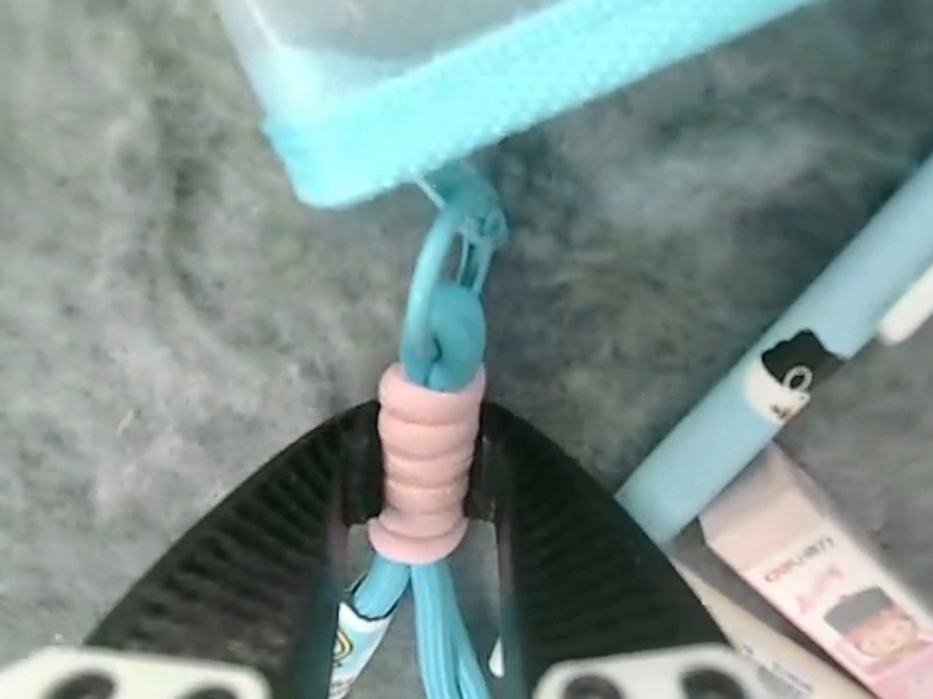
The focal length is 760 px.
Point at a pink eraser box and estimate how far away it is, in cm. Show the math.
Position in the image: (837, 580)
Opposite edges: (815, 641), (889, 567)
Size in the image = sqrt((889 - 815)^2 + (641 - 567)^2) = 105 px
Real size ≈ 1.7 cm
Distance = focal length * real size / size in the image = 760 * 1.7 / 105 = 12.3 cm
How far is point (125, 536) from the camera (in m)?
0.13
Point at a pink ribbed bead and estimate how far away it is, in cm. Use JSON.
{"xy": [426, 469], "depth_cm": 11.0}
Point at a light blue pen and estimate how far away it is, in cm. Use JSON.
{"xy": [866, 298], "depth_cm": 10.1}
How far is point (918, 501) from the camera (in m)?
0.12
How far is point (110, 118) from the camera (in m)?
0.10
